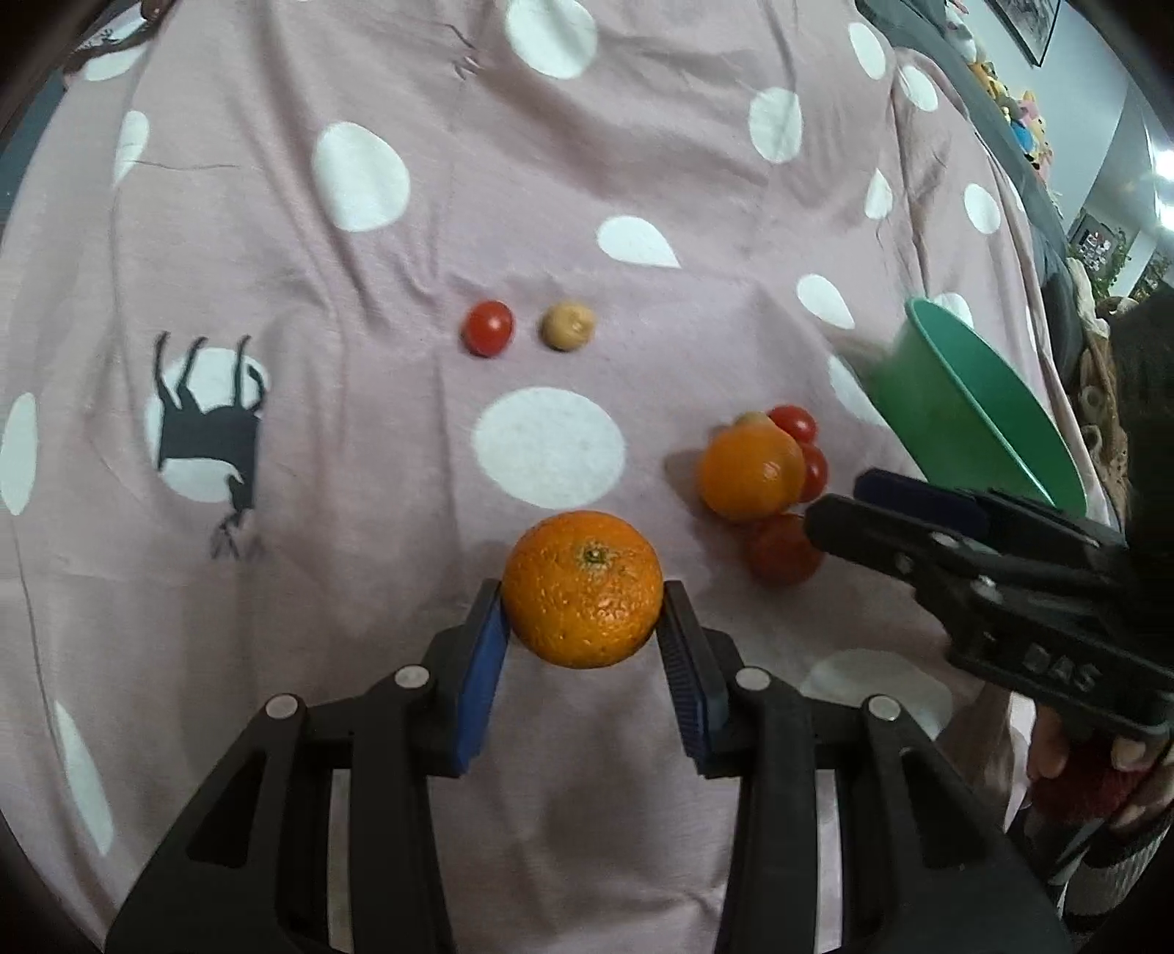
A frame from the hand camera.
Is the orange near (580, 581) narrow enough to grasp if the fingers open to 0.077 meters? Yes or no? yes
Does sliding the cloth near (303, 187) across to the orange near (580, 581) bring it closer to the camera or take it farther from the camera? closer
Which way across the photo must the green bowl near (972, 425) be dragged so that it reaches the orange near (580, 581)? Answer right or left. left
The orange near (580, 581) is fixed. To meet it, should the red tomato near (486, 332) go farther from the camera or closer to the camera? Reply with one of those two words. closer
Judging by the image, which way, down or up, should the orange near (580, 581) go to reach the cloth near (303, 187)? up
Should the cloth near (303, 187) go left or right if it is to be horizontally centred in this photo? right
Relative to the red tomato near (486, 332), where is the green bowl near (972, 425) along the camera's left/right, up/down and forward/back axes? (in m) Count right and up and forward as positive. [+0.249, -0.047, -0.049]
